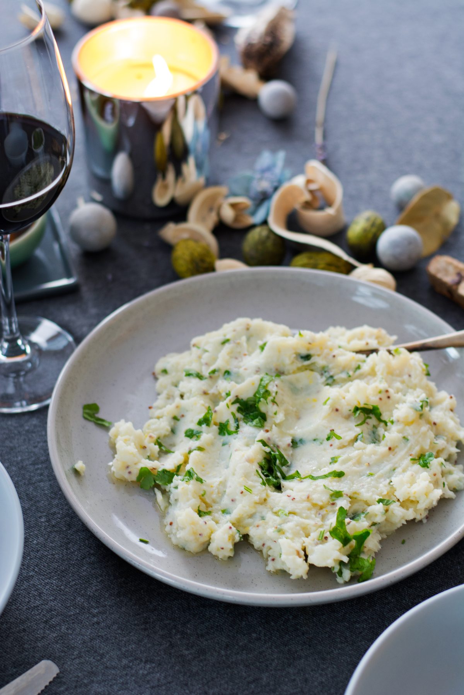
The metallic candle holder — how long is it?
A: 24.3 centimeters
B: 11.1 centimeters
B
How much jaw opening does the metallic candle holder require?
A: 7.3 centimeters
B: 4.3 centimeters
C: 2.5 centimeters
A
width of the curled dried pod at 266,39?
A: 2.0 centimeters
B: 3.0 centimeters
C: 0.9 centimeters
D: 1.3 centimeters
B
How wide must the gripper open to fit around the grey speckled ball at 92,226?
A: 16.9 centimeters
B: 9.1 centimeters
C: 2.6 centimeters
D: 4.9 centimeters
C
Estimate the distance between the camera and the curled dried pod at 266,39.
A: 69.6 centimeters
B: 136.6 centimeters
A
